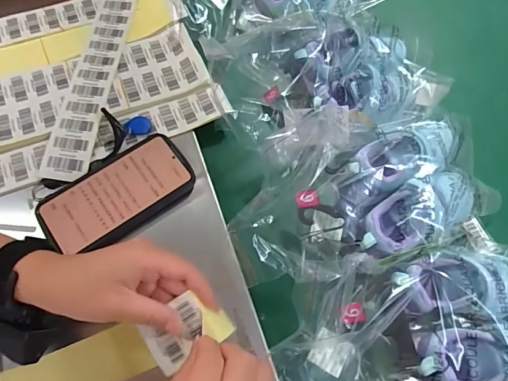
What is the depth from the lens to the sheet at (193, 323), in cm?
32.8
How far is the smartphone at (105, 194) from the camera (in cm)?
43.3
